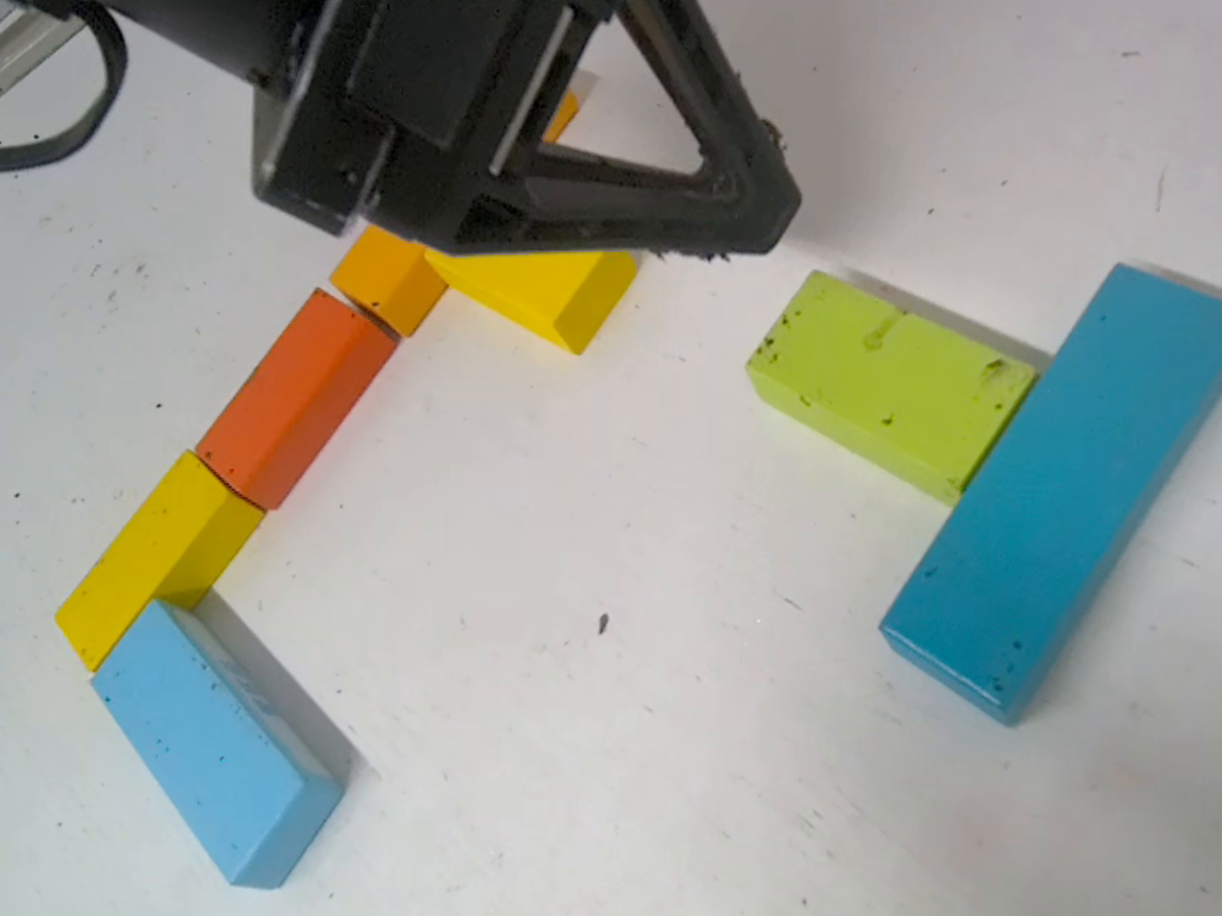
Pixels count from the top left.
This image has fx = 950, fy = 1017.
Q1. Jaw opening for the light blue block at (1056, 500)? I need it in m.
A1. 0.030

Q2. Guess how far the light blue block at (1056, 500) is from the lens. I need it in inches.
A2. 7.4

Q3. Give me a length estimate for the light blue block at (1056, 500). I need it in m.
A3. 0.090

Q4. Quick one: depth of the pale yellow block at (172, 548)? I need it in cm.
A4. 27.6

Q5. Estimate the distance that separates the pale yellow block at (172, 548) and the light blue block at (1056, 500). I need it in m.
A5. 0.242

